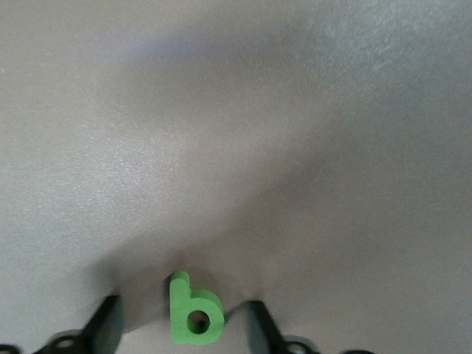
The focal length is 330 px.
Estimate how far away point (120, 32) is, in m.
0.125
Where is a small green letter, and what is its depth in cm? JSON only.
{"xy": [201, 302], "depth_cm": 14.2}
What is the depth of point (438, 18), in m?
0.121
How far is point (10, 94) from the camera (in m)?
0.131
